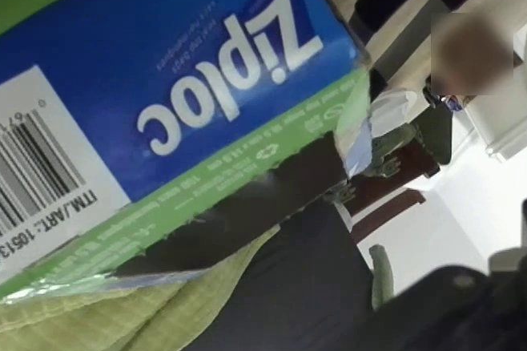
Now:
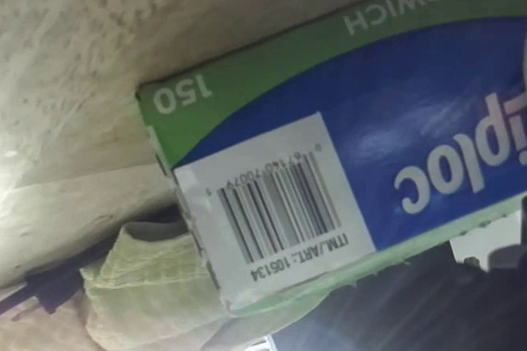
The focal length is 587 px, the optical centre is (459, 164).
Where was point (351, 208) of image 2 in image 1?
[93, 162]
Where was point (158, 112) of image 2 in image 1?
out of view
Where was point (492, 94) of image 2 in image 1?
[232, 16]
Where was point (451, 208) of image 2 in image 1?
[207, 142]
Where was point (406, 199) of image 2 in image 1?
[154, 140]
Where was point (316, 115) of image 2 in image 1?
[34, 69]
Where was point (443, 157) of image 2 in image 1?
[187, 89]
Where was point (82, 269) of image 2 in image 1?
out of view
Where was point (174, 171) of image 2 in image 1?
out of view
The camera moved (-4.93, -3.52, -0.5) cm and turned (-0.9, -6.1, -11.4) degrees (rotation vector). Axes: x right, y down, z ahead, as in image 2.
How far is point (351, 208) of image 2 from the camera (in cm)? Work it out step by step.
Same point in image 1: (93, 162)
Lens distortion: small
Without the rotation = (93, 162) rotated by (0.9, 6.1, 11.4) degrees = (182, 91)
Disparity in x = 182 − 351 = -169 px
Pixels from centre = 182 − 459 = -277 px
Depth = (focal length × move right − pixels from centre × move ahead) ÷ disparity = (587 × (-4.93) − (-277) × (-0.5)) ÷ (-169) = (-2893.91 − 138.5) ÷ (-169) = -3032.41 ÷ (-169) = 17.9 cm
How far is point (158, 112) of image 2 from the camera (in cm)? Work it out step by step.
Same point in image 1: out of view, so can't triangulate
Depth by eye ≈ 18.1 cm
